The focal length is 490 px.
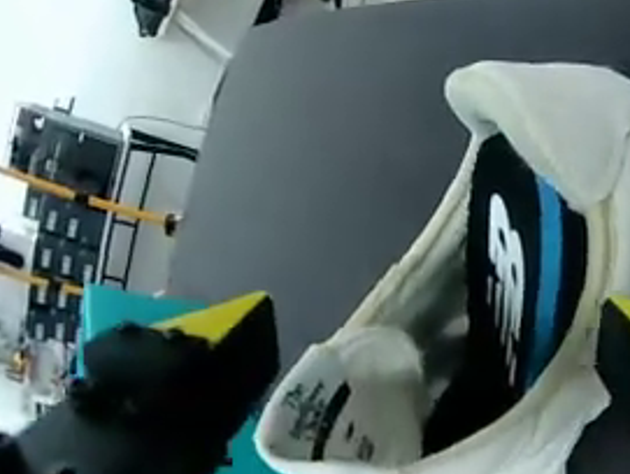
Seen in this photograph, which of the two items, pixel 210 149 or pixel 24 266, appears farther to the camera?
pixel 24 266

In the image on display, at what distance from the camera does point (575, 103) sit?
10.2 cm

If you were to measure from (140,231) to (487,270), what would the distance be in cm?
329.0

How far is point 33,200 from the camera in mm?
2566

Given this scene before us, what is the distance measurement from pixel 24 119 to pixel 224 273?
2.451m

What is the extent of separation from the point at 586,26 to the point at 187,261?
2.144 feet

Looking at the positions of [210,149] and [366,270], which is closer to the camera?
[366,270]

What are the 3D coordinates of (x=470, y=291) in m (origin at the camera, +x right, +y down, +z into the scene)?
(0.053, 0.020, 0.165)

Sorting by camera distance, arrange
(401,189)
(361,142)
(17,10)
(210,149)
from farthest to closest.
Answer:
(17,10) > (210,149) > (361,142) > (401,189)

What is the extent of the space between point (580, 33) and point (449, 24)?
11.4 centimetres

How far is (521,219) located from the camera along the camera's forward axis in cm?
12.4

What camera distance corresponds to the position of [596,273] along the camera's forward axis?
10.6cm

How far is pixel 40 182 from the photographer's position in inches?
86.21

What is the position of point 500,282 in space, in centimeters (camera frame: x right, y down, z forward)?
(5.5, 1.5, 14.0)

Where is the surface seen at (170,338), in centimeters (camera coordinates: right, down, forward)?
(-2.8, 2.0, 8.9)

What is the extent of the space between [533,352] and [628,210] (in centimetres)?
4.6

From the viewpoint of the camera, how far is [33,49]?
8.161 ft

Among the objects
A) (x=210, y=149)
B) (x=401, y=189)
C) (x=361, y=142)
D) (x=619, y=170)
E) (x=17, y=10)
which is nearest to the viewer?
(x=619, y=170)

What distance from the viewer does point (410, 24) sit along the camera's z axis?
0.346 meters

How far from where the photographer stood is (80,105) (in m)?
2.737

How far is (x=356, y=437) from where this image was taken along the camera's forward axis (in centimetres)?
15.2
